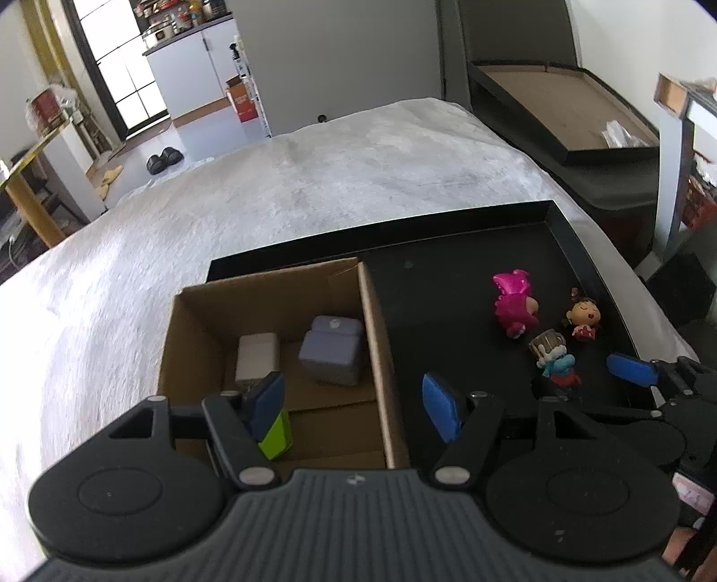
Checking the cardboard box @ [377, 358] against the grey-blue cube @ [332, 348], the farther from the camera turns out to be the grey-blue cube.
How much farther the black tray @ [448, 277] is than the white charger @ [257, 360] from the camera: 5 centimeters.
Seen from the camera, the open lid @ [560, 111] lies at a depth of 52 centimeters.
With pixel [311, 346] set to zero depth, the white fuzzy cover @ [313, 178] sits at 24 centimeters.
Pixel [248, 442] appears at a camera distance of 7 centimeters.
